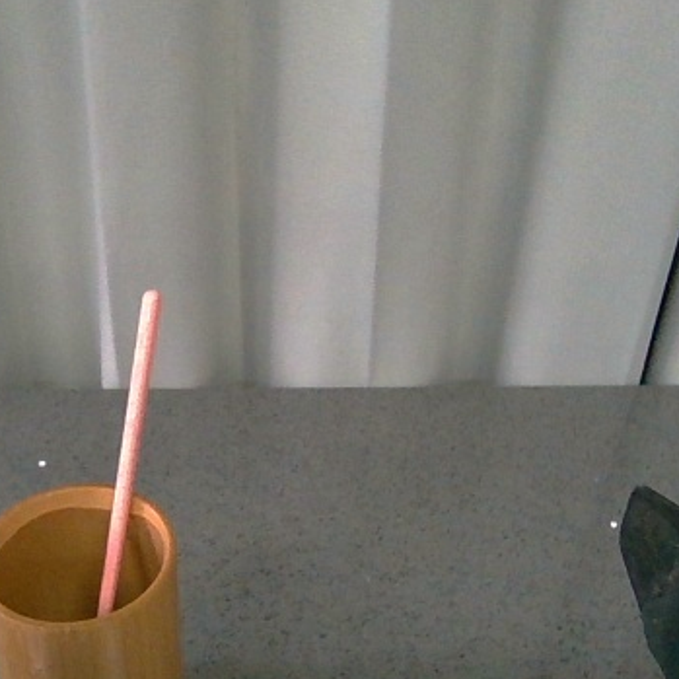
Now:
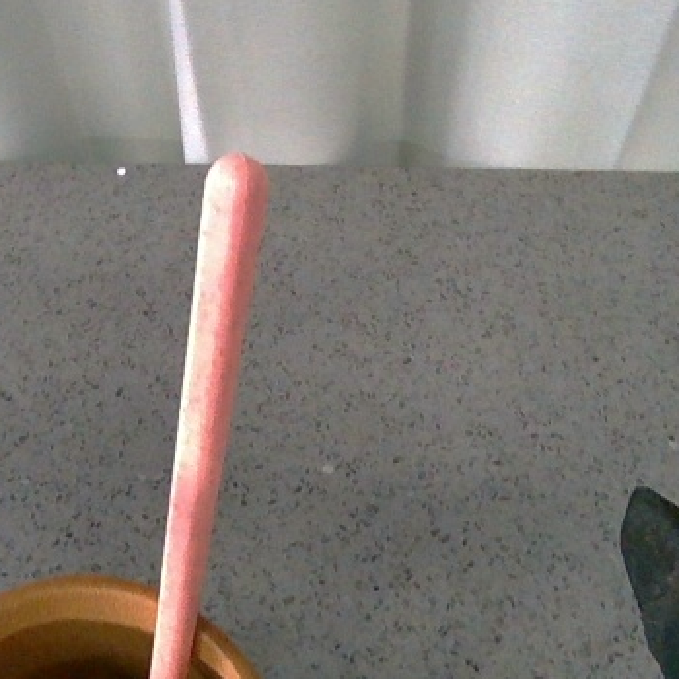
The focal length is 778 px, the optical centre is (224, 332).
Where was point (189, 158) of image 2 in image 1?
[106, 385]
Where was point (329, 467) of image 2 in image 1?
[198, 542]
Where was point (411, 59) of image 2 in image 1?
[243, 323]
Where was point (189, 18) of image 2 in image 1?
[112, 294]
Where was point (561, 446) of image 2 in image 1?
[336, 524]
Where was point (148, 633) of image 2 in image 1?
[109, 507]
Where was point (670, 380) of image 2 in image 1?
[397, 488]
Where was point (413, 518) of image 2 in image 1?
[249, 564]
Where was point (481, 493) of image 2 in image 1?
[289, 549]
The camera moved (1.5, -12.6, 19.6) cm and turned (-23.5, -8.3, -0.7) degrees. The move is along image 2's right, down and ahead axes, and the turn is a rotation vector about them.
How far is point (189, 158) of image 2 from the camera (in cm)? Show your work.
Match in image 1: (106, 385)
Lens distortion: small
With the camera's turn undone = (106, 385) rotated by (23.5, 8.3, 0.7) degrees = (219, 55)
Parallax in y = 55 - 158 = -103 px
Pixels from centre = 55 - 332 = -277 px
Depth = (focal length * move down - pixels from centre * move ahead) / parallax = (778 * (-12.6) - (-277) * 19.6) / (-103) = (-9802.8 - (-5429.2)) / (-103) = -4373.6 / (-103) = 42.5 cm
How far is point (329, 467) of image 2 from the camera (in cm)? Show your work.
Match in image 1: (198, 542)
Lens distortion: small
With the camera's turn undone = (198, 542) rotated by (23.5, 8.3, 0.7) degrees = (311, 217)
Parallax in y = 217 - 467 = -250 px
Pixels from centre = 217 - 332 = -115 px
Depth = (focal length * move down - pixels from centre * move ahead) / parallax = (778 * (-12.6) - (-115) * 19.6) / (-250) = (-9802.8 - (-2254)) / (-250) = -7548.8 / (-250) = 30.2 cm
